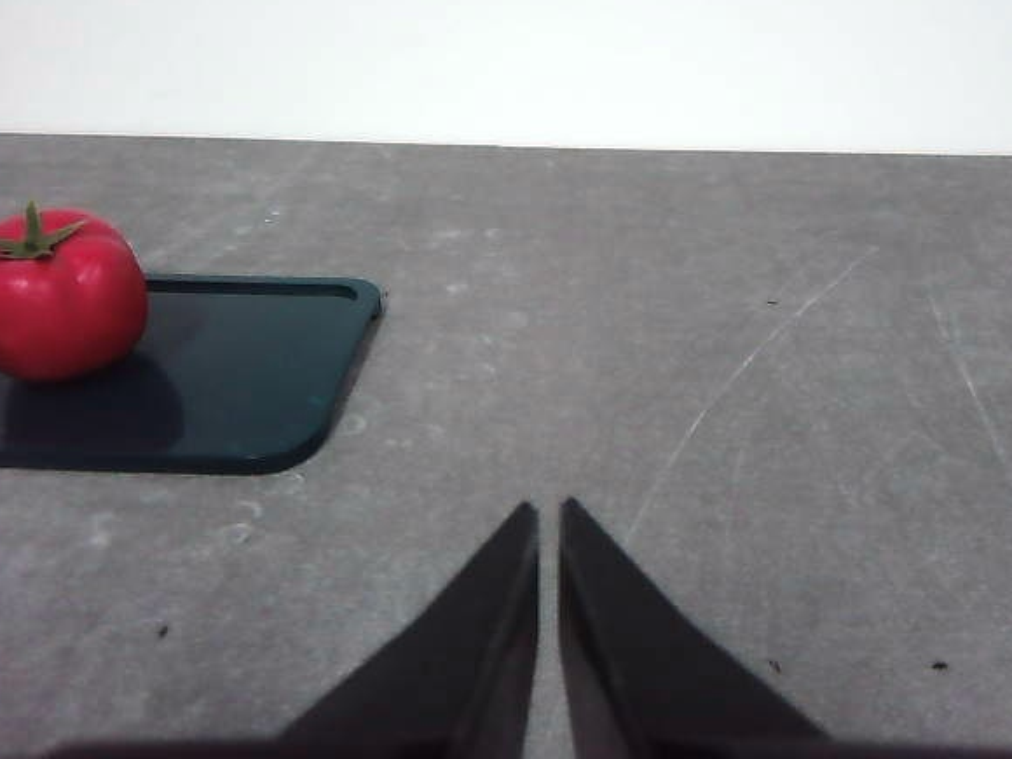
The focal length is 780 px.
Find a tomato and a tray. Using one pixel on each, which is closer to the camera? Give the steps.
Tomato: pixel (60, 287), depth ≈ 33.5 cm
Tray: pixel (238, 376), depth ≈ 37.3 cm
Comparison: 33.5 < 37.3
Answer: tomato
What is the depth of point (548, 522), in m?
0.299
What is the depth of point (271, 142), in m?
0.694
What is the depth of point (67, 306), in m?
0.336
